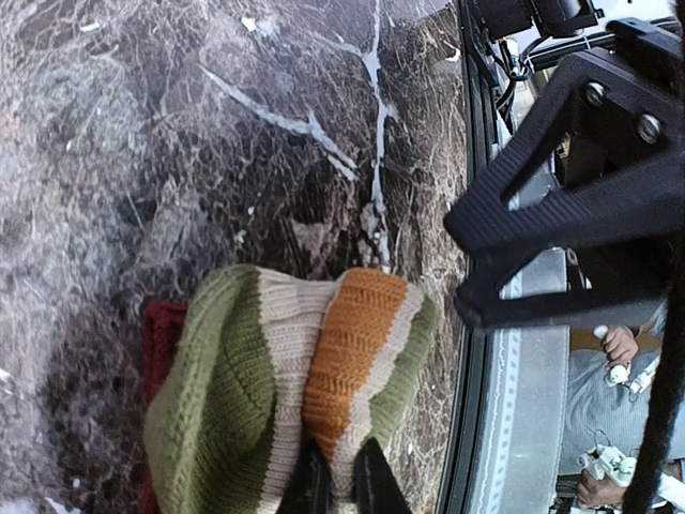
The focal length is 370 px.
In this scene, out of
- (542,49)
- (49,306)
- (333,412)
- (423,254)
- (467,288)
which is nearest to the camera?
(49,306)

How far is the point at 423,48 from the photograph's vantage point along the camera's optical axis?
0.222 m

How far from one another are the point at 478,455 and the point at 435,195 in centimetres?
17.4

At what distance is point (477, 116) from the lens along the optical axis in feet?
0.939

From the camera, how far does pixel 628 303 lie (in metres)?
0.089

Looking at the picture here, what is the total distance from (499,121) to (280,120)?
31.3 cm

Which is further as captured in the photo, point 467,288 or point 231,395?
point 467,288

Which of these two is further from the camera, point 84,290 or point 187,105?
point 187,105

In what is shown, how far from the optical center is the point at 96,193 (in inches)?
2.76

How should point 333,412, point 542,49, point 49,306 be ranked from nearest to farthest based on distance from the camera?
point 49,306
point 333,412
point 542,49

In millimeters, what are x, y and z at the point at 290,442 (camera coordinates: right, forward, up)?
(-10, 80, -44)

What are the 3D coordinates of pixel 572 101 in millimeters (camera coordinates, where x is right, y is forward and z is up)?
(71, 87, 47)

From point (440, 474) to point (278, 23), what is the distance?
22.7cm

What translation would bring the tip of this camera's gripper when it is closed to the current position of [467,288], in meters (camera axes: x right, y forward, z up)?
(0.041, 0.023, 0.042)

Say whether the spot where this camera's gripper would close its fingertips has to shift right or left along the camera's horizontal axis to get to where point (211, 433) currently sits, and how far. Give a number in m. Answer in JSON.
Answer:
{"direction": "left", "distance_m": 0.027}

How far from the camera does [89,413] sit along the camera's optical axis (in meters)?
0.062

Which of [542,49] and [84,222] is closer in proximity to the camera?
[84,222]

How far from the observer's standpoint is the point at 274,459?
0.252 ft

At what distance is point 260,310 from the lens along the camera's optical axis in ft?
0.283

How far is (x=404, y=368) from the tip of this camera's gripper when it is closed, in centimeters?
2.8

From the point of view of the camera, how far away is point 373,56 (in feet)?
0.551

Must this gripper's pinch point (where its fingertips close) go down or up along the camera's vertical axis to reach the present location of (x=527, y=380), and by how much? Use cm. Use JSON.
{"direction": "down", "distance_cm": 6.4}

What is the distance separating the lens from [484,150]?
0.285 metres

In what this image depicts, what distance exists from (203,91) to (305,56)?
0.053 m

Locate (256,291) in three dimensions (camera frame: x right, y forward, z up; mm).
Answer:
(-18, 86, -8)

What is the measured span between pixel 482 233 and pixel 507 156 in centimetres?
2.6
